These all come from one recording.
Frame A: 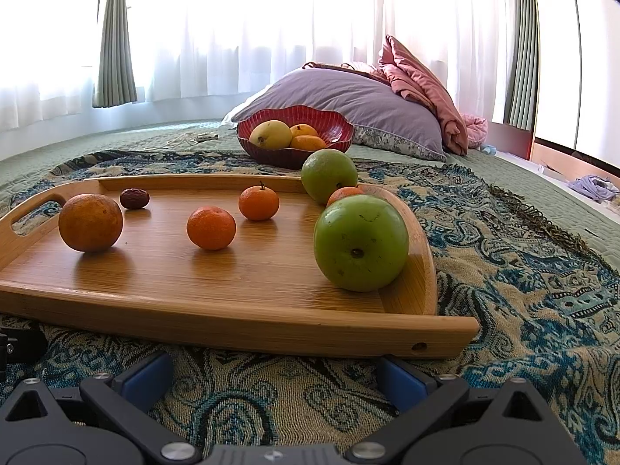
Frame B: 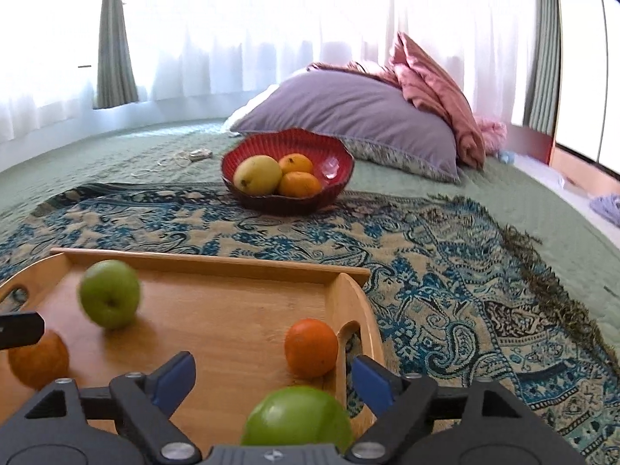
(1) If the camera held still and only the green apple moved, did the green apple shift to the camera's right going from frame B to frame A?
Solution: yes
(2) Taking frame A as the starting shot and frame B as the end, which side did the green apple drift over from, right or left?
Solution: right
